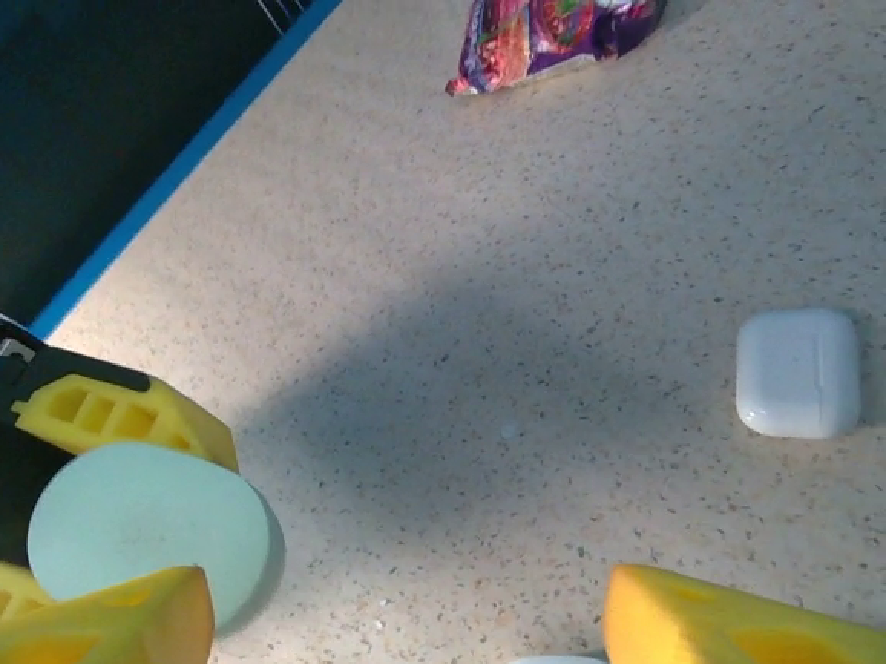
Query: Someone directly in front of the camera, looking back at it, wants to face the white case at column 799, row 373. Should they turn right or left?
A) right
B) left
Result: B
Query: In a vertically flipped version of this photo, is the white case at column 799, row 373 on the left or right?
A) left
B) right
Result: B
